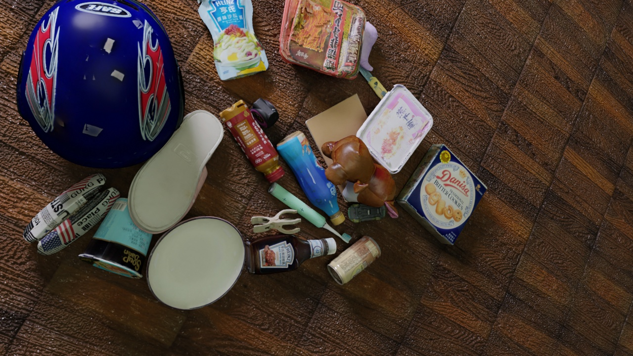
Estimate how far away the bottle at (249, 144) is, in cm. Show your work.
Opposite edges: (230, 107), (278, 179)
Actual size: about 17.8 cm
Size in pixels = sqrt((278 - 230)^2 + (179 - 107)^2) = 87 px
Focal length: about 450 px
Depth = focal length * actual size / size in pixels = 450 * 17.8 / 87 = 92.1 cm
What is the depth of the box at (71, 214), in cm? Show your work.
Opposite edges: (25, 239), (105, 179)
Actual size: about 17.8 cm
Size in pixels = sqrt((105 - 25)^2 + (239 - 179)^2) = 100 px
Depth = focal length * actual size / size in pixels = 450 * 17.8 / 100 = 80.1 cm
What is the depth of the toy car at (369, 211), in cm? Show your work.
Opposite edges: (347, 213), (386, 213)
Actual size: about 8.8 cm
Size in pixels = 386 - 347 = 39 px
Depth = focal length * actual size / size in pixels = 450 * 8.8 / 39 = 101.5 cm
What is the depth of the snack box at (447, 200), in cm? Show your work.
Opposite edges: (463, 164), (422, 225)
Actual size: about 18.2 cm
Size in pixels = sqrt((463 - 422)^2 + (225 - 164)^2) = 73 px
Depth = focal length * actual size / size in pixels = 450 * 18.2 / 73 = 112.2 cm
